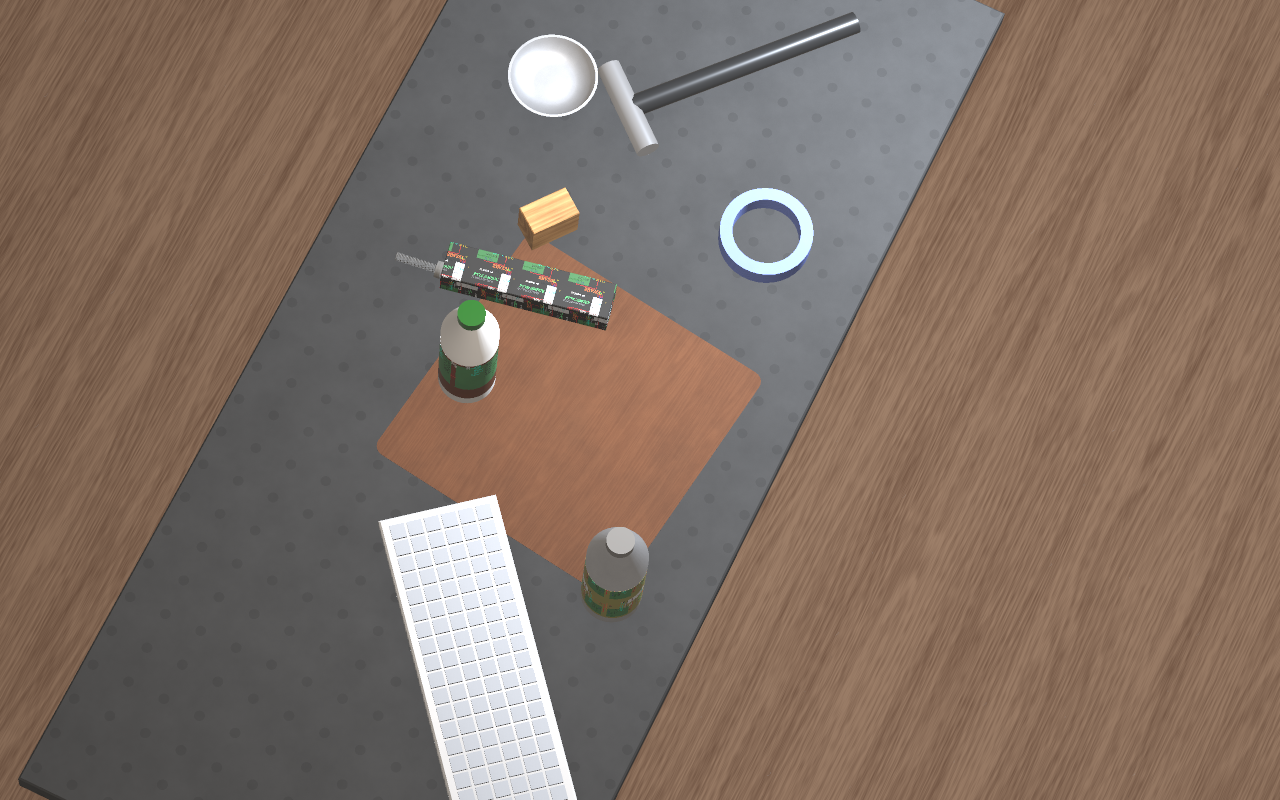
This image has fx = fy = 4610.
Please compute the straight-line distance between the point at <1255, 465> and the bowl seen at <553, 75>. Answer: 4.1 ft.
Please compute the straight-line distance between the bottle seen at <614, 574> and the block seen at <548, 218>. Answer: 1.5 ft.
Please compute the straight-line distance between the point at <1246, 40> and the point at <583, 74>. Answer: 4.3 ft.
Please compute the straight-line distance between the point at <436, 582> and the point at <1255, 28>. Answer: 5.7 ft.
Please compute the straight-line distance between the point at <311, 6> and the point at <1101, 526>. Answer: 4.1 ft.
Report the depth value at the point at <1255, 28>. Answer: 20.2 ft.
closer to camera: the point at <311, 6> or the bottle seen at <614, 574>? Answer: The bottle seen at <614, 574>.
